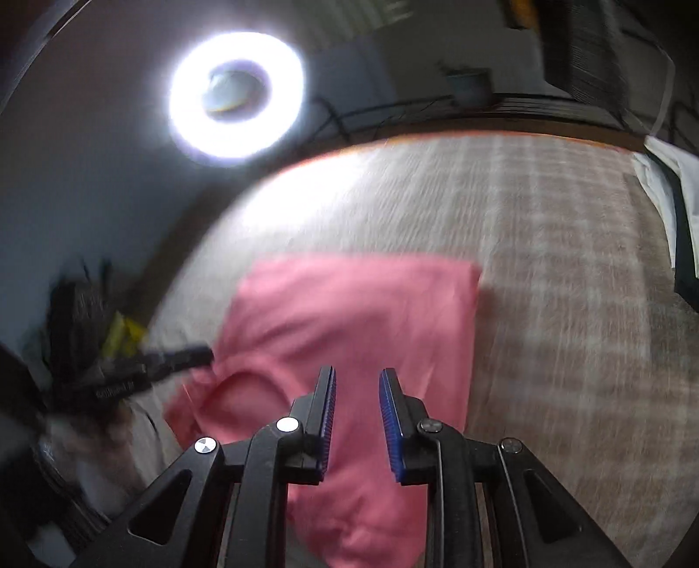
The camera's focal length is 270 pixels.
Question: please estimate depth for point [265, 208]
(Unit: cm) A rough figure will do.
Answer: 45

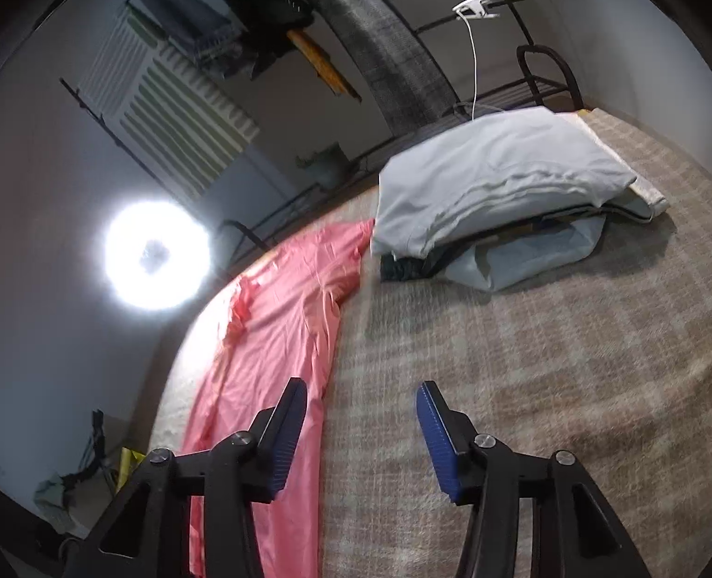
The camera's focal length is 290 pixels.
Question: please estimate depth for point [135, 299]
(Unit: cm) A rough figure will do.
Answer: 61

